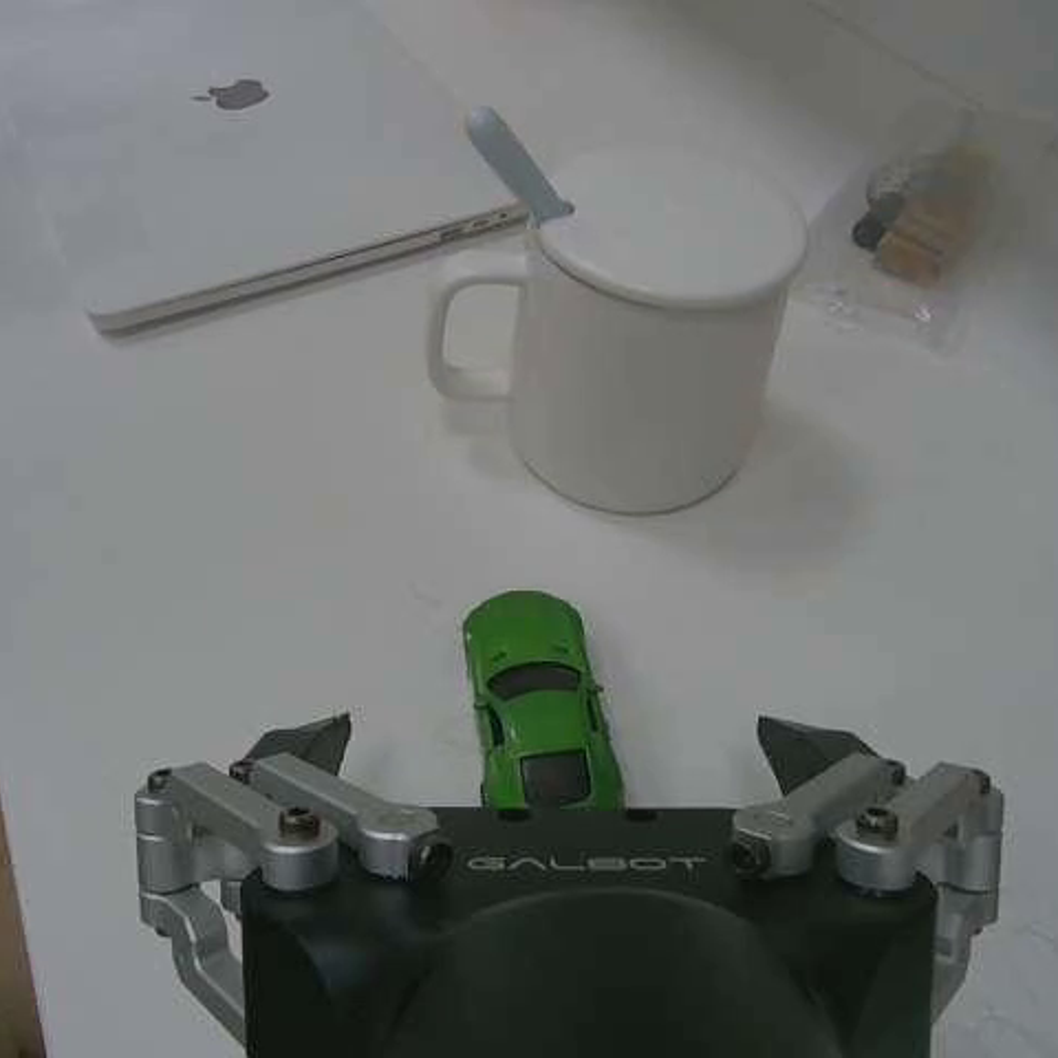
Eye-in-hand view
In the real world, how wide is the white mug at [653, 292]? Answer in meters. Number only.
0.108
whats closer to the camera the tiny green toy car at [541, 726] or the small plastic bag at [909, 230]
tiny green toy car
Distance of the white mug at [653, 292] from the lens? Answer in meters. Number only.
0.240
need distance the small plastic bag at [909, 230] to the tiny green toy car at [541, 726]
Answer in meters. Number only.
0.313
